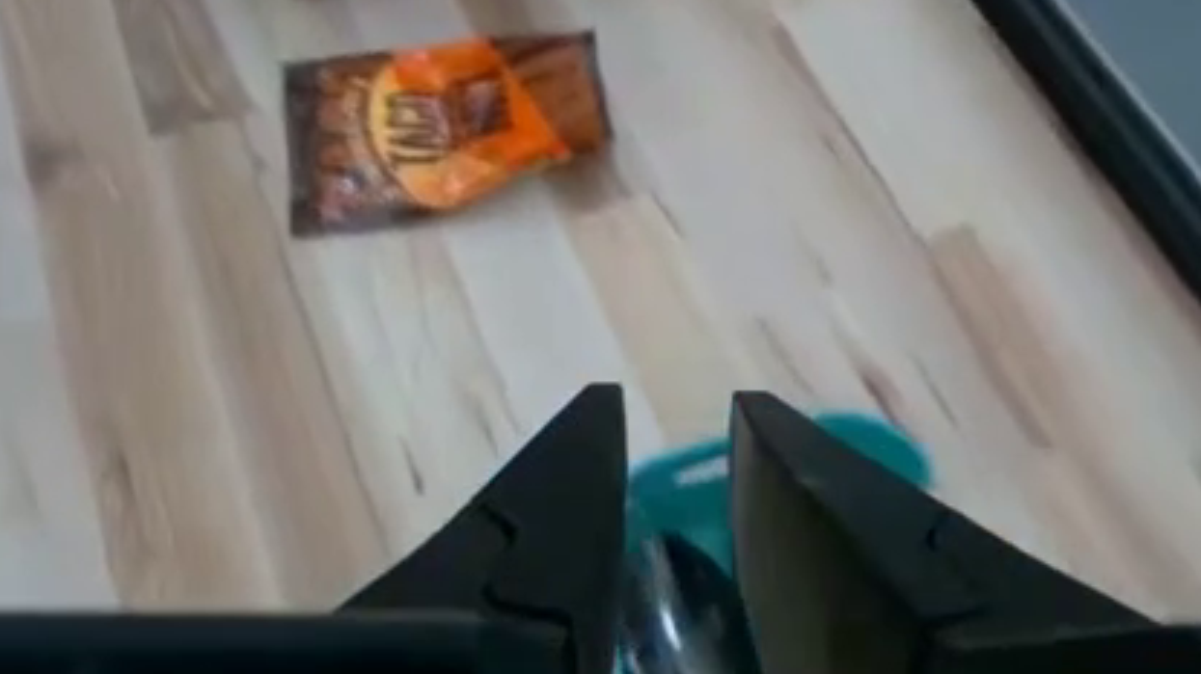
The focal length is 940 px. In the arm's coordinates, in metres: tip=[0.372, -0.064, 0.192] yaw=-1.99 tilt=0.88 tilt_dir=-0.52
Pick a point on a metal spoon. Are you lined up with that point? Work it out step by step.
Metal spoon: pixel (687, 643)
Where the gripper would land if lowered vertically: (548, 656)
Offset right in the picture ≈ 0.039 m
Offset up in the picture ≈ 0.002 m
Picture right, in the arm's axes = (cos(yaw), sin(yaw)) = (cos(-1.99), sin(-1.99)) = (-0.407, -0.913)
Picture up, in the arm's axes = (-sin(yaw), cos(yaw)) = (0.913, -0.407)
Move = offset right · picture right + offset up · picture up = 0.039 · (-0.407, -0.913) + 0.002 · (0.913, -0.407) = (-0.014, -0.036) m
Target = tip + move = (0.372, -0.064) + (-0.014, -0.036) = (0.358, -0.100) m
Distance to move = √((-0.014)² + (-0.036)²) = 0.039 m
Lined up (within 0.02 m)? 0.039 ≥ 0.02, so no
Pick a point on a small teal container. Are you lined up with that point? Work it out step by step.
Small teal container: pixel (681, 481)
Where the gripper would land if lowered vertically: (548, 656)
Offset right in the picture ≈ 0.032 m
Offset up in the picture ≈ 0.041 m
Picture right, in the arm's axes = (cos(yaw), sin(yaw)) = (cos(-1.99), sin(-1.99)) = (-0.407, -0.913)
Picture up, in the arm's axes = (-sin(yaw), cos(yaw)) = (0.913, -0.407)
Move = offset right · picture right + offset up · picture up = 0.032 · (-0.407, -0.913) + 0.041 · (0.913, -0.407) = (0.024, -0.046) m
Target = tip + move = (0.372, -0.064) + (0.024, -0.046) = (0.396, -0.110) m
Distance to move = √(0.024² + (-0.046)²) = 0.052 m
Lined up (within 0.02 m)? 0.052 ≥ 0.02, so no
